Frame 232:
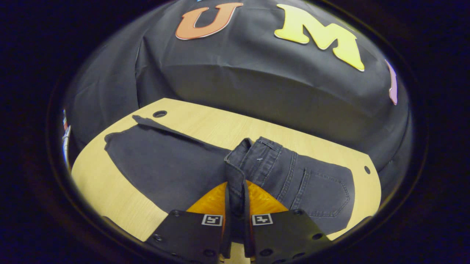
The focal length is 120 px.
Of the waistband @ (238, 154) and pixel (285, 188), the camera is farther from the waistband @ (238, 154).
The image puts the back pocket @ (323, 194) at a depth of 12.4 centimeters.
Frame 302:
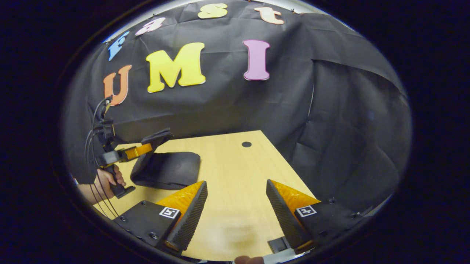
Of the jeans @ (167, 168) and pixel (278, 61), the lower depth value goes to the jeans @ (167, 168).
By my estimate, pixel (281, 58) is 56.8 centimeters from the camera.
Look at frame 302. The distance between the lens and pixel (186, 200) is 9.1 centimeters.
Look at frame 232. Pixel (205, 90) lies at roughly 44.5 centimeters from the camera.
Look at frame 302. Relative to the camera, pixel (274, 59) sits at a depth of 56.2 centimeters.
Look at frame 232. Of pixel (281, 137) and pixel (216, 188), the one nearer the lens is pixel (216, 188).
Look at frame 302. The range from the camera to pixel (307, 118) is 80.3 centimeters.
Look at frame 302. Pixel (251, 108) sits 71.5 centimeters from the camera.
